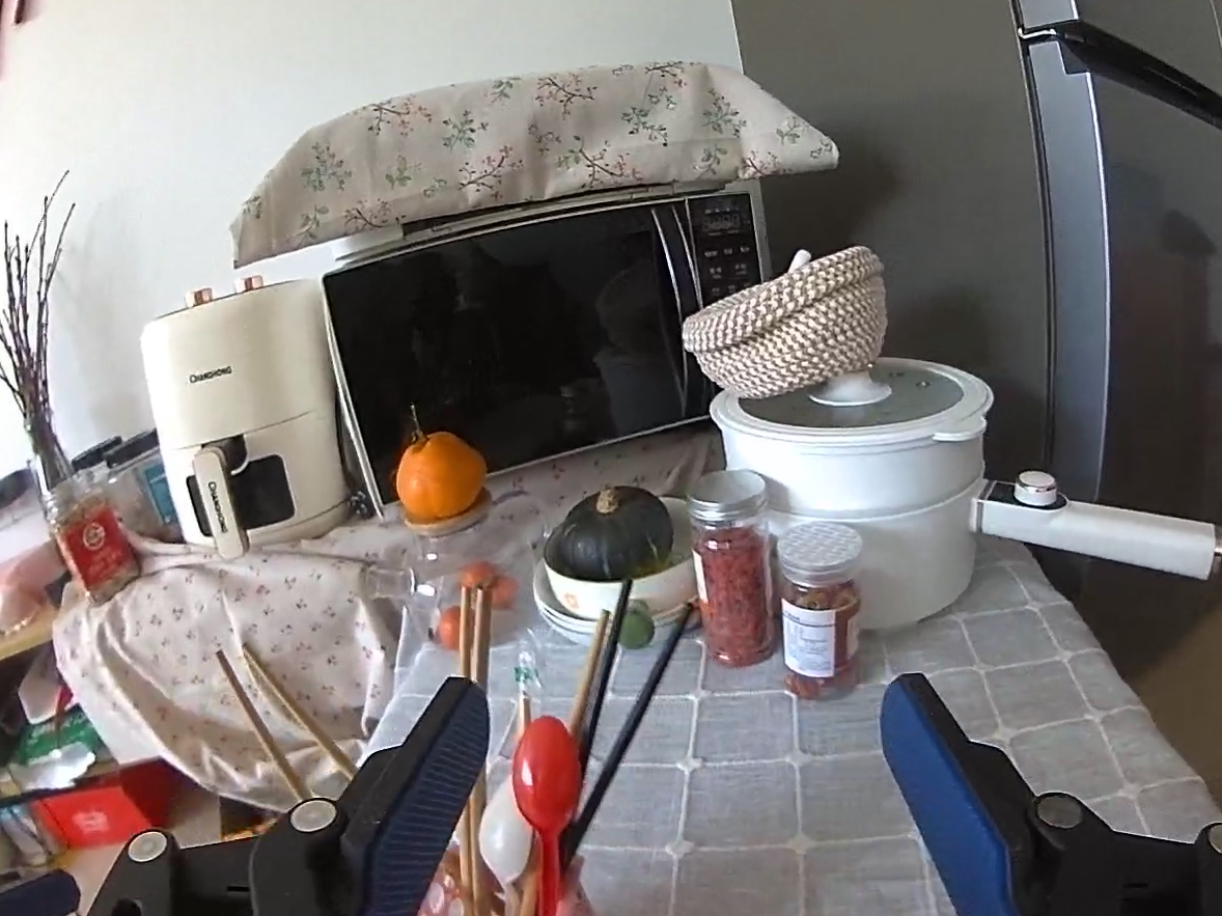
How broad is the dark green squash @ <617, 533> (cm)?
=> 10.6 centimeters
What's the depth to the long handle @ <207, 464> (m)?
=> 0.504 meters
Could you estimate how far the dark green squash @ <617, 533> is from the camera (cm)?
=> 53.3 centimeters
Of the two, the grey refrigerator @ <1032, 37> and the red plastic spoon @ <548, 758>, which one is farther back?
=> the grey refrigerator
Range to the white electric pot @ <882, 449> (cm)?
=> 42.5 centimeters
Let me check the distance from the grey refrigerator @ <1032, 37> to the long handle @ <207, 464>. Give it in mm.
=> 891 millimeters
